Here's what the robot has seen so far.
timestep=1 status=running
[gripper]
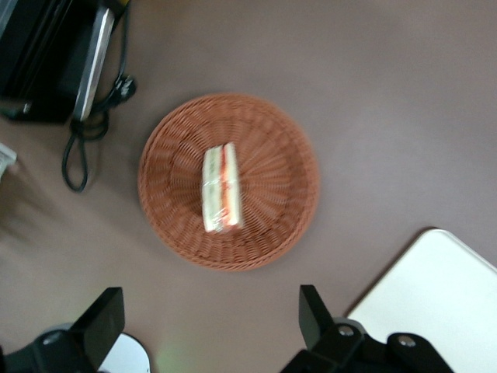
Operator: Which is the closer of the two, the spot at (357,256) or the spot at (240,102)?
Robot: the spot at (240,102)
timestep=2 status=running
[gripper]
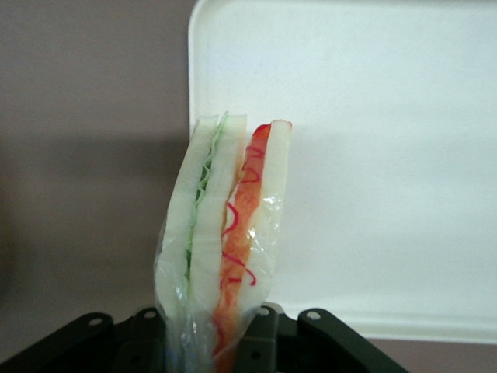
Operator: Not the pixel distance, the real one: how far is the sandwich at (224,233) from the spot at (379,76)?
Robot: 17 centimetres
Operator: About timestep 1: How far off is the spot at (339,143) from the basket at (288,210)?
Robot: 15 centimetres
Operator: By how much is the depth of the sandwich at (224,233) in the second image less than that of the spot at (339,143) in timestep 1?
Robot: 41 centimetres
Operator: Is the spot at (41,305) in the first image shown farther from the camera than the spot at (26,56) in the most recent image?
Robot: yes
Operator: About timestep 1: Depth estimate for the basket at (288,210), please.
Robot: 53 centimetres
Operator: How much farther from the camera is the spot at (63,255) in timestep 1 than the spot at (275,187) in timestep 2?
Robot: 46 centimetres
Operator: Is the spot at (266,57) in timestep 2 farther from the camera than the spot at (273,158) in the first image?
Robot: no
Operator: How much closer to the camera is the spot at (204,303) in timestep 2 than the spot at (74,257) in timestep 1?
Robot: 48 centimetres
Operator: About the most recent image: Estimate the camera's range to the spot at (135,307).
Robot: 28 centimetres
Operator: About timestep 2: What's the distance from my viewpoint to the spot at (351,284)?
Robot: 26 centimetres
